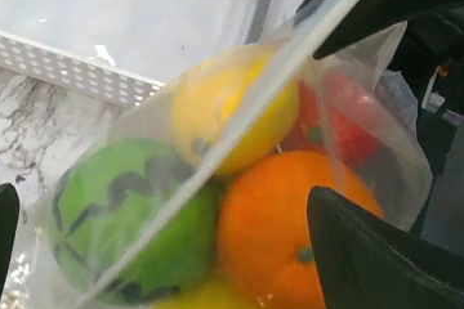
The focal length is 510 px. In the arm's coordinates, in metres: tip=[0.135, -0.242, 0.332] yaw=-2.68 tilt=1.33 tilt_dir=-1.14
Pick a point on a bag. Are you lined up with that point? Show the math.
Bag: pixel (164, 281)
Where the gripper would land if it went straight down: (150, 250)
Offset right in the image: about 0.006 m
Offset up in the image: about -0.010 m
Image right, in the arm's axes = (cos(yaw), sin(yaw)) = (cos(-2.68), sin(-2.68)) = (-0.895, -0.445)
Image up, in the arm's axes = (-sin(yaw), cos(yaw)) = (0.445, -0.895)
Move = offset right * image right + offset up * image up = 0.006 * (-0.895, -0.445) + (-0.010) * (0.445, -0.895) = (-0.010, 0.006) m
Goal = tip + move = (0.135, -0.242) + (-0.010, 0.006) = (0.125, -0.236) m
Length of the move = sqrt((-0.010)^2 + 0.006^2) = 0.012 m
Lined up (within 0.02 m)? 0.012 < 0.02, so yes
